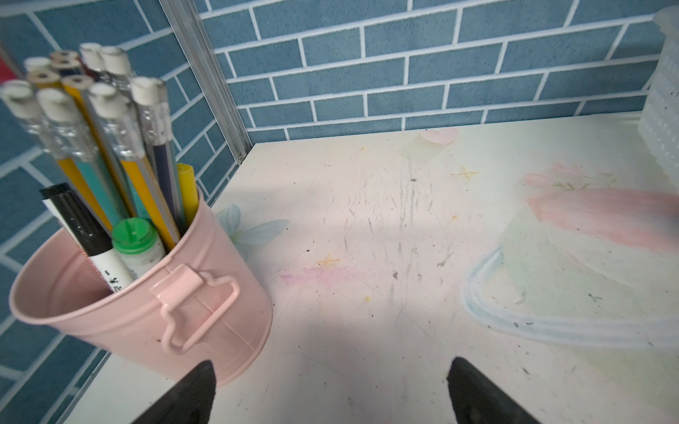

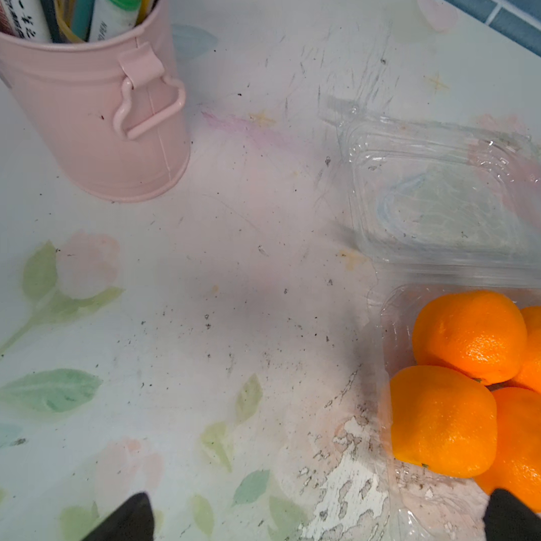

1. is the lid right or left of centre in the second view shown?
Right.
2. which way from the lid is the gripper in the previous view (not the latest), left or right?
Right.
